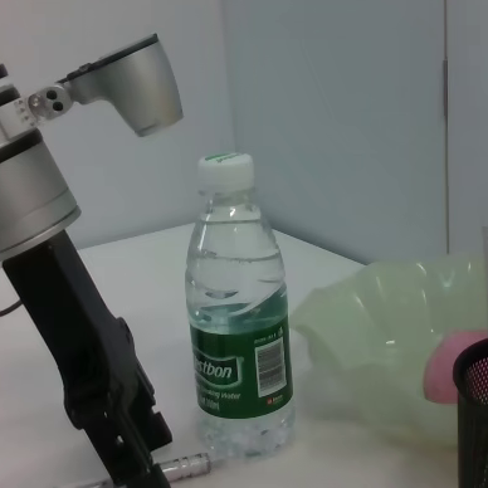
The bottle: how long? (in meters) 0.179
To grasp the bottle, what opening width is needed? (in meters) 0.057
